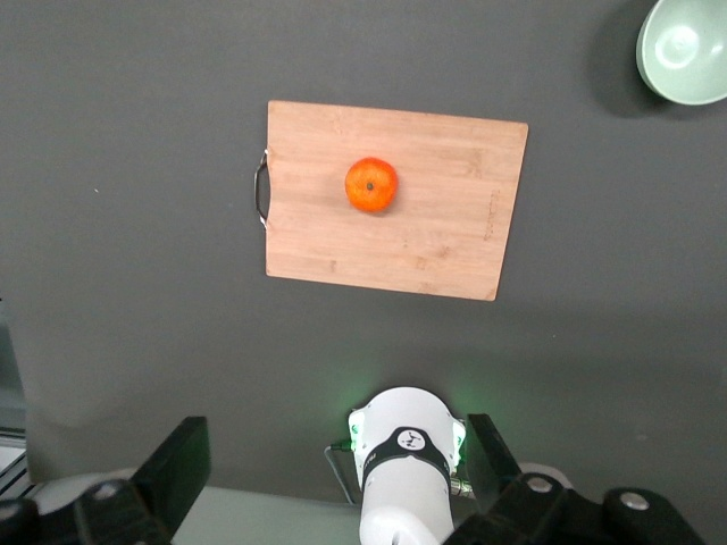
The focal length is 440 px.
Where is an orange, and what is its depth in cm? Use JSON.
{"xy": [372, 182], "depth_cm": 52.7}
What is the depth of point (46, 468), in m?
0.80
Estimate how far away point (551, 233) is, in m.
0.59
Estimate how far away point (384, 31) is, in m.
0.54
